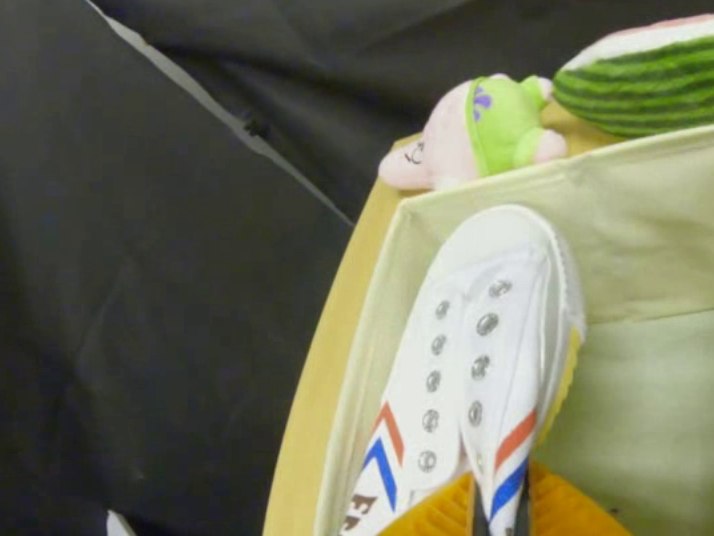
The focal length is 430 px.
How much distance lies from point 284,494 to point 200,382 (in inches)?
17.61

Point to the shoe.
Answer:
(473, 347)

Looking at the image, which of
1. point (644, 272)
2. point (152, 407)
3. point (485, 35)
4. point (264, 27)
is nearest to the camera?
point (644, 272)

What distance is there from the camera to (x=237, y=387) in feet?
2.608

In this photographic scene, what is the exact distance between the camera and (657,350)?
8.62 inches

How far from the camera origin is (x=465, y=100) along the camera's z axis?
38.2 cm

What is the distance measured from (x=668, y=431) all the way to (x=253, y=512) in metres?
0.885

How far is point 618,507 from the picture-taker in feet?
0.569

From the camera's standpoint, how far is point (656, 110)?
27.4 cm

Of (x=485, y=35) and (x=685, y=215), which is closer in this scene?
(x=685, y=215)

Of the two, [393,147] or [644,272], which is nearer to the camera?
[644,272]

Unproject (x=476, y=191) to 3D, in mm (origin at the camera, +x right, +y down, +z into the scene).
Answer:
(60, -46, 213)

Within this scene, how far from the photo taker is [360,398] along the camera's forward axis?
0.197 m

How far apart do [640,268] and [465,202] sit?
11.3cm

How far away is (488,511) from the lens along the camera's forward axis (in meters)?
0.098

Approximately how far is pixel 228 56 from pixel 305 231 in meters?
0.441

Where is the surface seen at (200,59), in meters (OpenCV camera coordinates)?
(-0.341, -0.446, 0.685)

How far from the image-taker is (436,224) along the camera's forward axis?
0.788 feet
